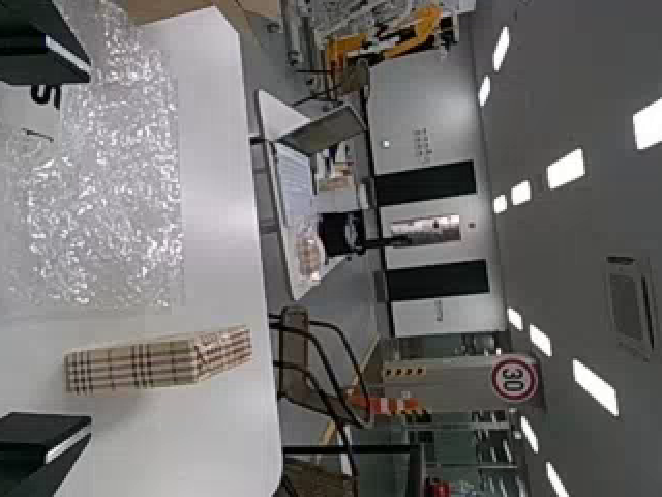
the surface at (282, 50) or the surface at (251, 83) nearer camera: The surface at (251, 83).
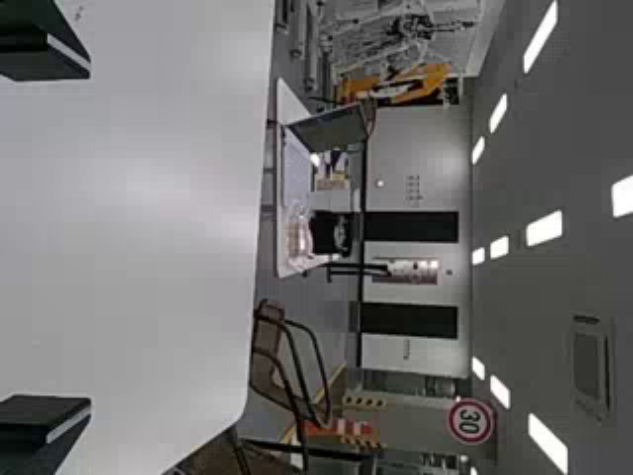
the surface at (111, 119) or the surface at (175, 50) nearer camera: The surface at (111, 119).
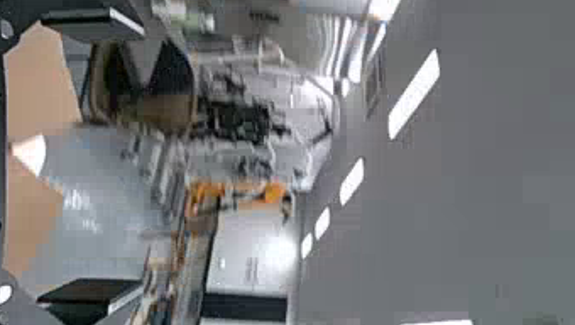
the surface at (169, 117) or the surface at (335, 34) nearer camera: The surface at (169, 117).
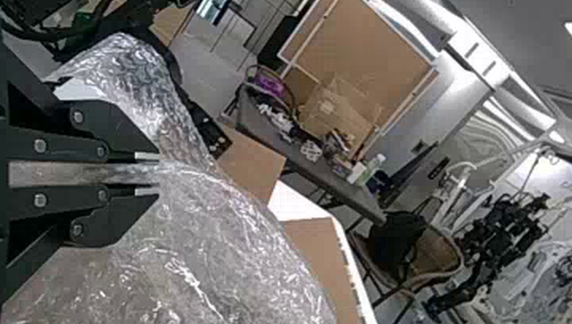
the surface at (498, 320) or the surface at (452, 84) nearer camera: The surface at (498, 320).
